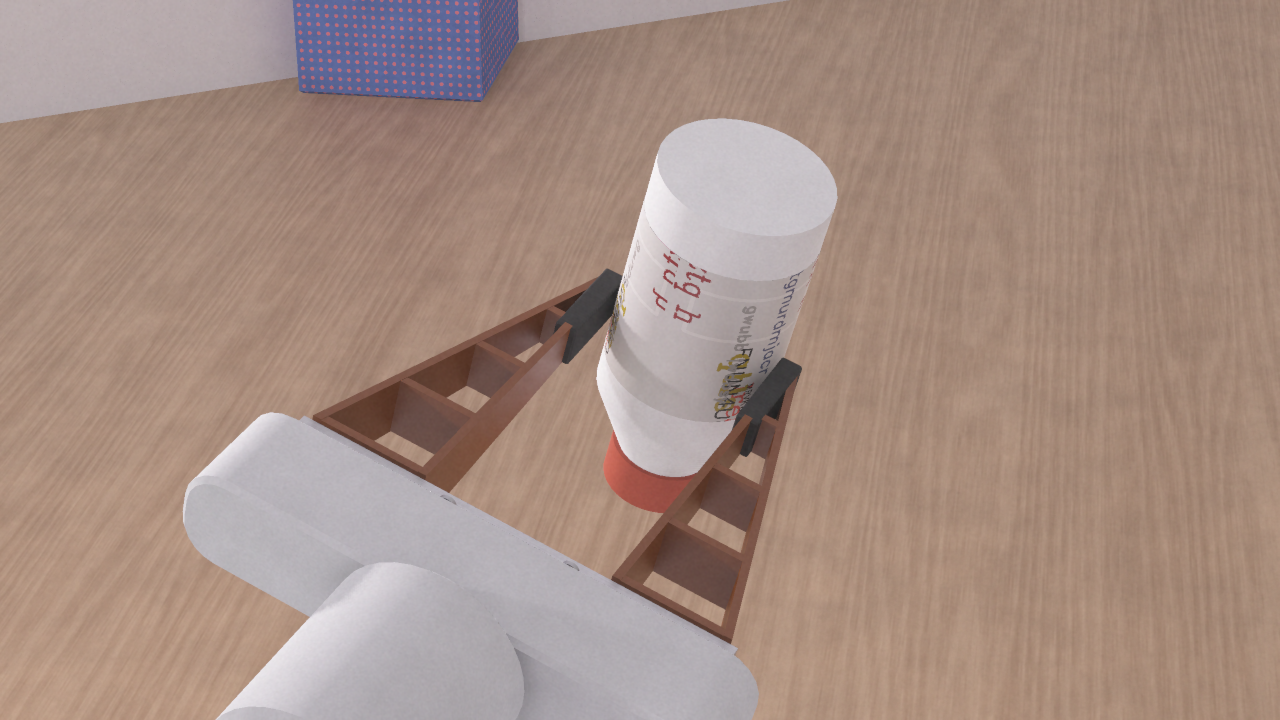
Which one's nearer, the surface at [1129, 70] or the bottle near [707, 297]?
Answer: The bottle near [707, 297].
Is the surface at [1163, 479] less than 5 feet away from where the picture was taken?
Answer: No.
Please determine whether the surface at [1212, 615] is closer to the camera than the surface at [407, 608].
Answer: No.
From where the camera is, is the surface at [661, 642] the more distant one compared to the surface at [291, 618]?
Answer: No.
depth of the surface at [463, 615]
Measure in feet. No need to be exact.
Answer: Roughly 2 feet.
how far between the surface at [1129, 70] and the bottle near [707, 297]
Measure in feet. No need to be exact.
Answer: Roughly 9 feet.
